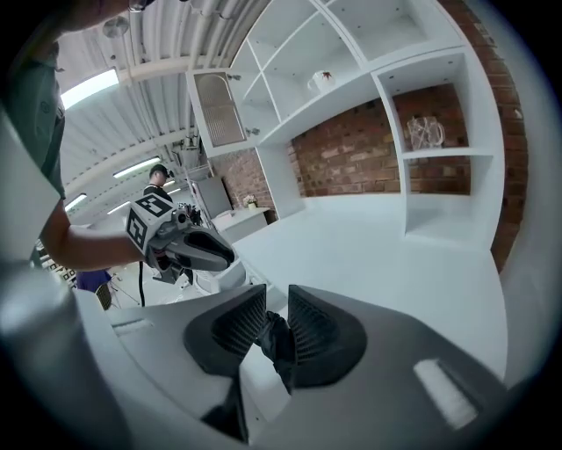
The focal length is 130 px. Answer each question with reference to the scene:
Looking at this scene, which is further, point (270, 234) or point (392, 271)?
point (270, 234)

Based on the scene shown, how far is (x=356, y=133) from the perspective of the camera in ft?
1.797

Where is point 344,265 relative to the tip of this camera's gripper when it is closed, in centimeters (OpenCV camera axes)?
(20.1, 7.5, 24.2)

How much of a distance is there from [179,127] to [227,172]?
178.1 centimetres

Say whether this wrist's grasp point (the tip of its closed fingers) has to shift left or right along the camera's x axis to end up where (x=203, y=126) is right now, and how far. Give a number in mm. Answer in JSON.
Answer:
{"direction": "left", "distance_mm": 400}

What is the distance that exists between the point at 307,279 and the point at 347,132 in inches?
28.85

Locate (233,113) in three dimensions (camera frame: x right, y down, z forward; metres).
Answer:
(-0.263, -0.648, 0.659)

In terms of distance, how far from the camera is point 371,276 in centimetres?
27.6

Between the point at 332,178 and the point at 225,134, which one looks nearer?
the point at 225,134

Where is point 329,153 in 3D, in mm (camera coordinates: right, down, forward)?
(318, -407, 723)

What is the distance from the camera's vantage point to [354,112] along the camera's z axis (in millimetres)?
499

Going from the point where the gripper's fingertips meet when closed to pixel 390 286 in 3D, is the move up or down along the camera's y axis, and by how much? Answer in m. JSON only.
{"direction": "down", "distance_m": 0.093}

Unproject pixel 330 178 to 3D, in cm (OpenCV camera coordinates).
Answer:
(34.3, -27.1, 80.0)

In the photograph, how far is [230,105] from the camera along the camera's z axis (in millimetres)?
641

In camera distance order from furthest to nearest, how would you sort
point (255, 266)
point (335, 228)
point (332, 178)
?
point (332, 178), point (335, 228), point (255, 266)

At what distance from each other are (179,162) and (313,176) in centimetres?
439.9

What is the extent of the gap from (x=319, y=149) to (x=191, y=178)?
366.4cm

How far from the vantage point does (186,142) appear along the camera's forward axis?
2.419m

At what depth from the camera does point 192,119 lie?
2077mm

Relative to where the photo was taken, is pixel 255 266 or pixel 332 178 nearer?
pixel 255 266

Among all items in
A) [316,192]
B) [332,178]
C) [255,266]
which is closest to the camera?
[255,266]

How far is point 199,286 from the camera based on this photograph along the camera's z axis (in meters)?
0.914

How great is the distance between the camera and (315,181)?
0.902 meters

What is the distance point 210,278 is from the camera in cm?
79.3

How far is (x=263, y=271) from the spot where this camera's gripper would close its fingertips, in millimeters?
370

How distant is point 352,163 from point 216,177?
2.606 metres

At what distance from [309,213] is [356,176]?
0.364 m
